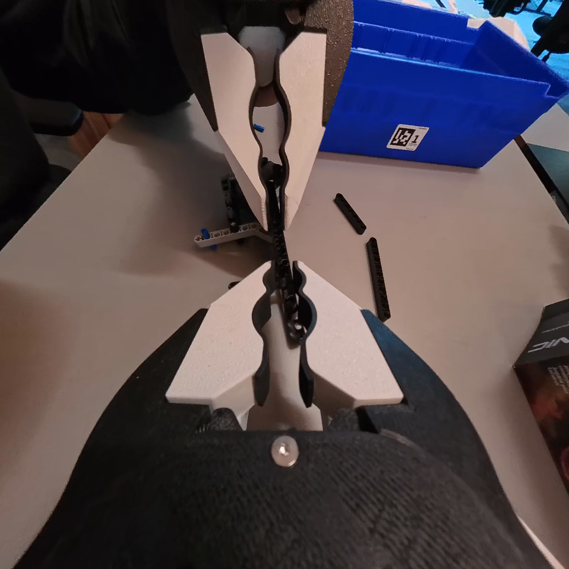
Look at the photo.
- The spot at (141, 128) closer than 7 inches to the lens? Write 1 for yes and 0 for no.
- 0
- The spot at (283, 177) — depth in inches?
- About 6.0 inches.
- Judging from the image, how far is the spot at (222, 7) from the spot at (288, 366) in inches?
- About 8.2 inches.
